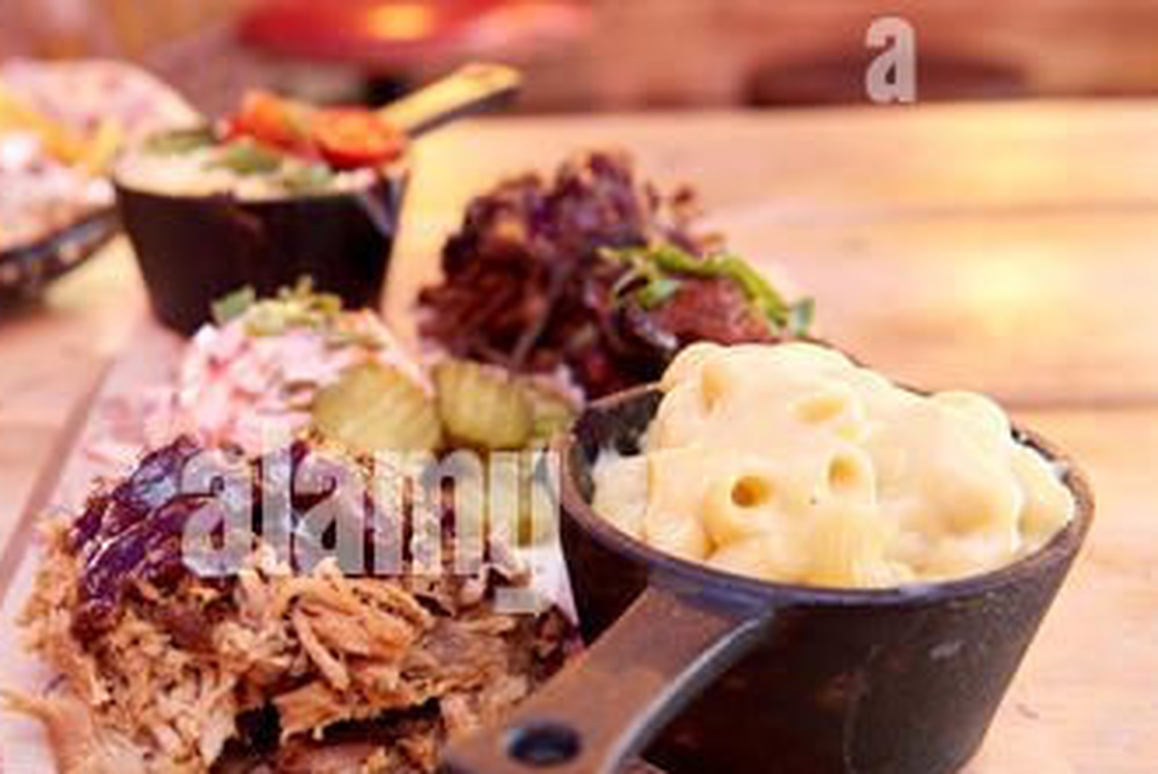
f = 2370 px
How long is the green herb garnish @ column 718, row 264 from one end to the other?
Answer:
60 mm
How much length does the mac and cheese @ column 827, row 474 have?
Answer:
95 mm
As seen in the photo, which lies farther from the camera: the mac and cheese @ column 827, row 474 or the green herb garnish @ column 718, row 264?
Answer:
The green herb garnish
